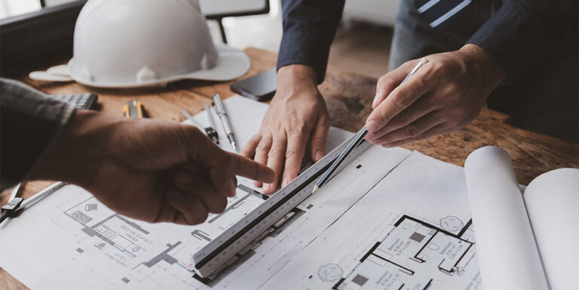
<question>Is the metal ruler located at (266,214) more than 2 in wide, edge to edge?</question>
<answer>no</answer>
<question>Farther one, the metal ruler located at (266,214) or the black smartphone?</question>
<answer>the black smartphone</answer>
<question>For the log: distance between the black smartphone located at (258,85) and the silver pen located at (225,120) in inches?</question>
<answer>4.7 in</answer>
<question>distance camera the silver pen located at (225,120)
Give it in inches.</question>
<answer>31.7 in</answer>
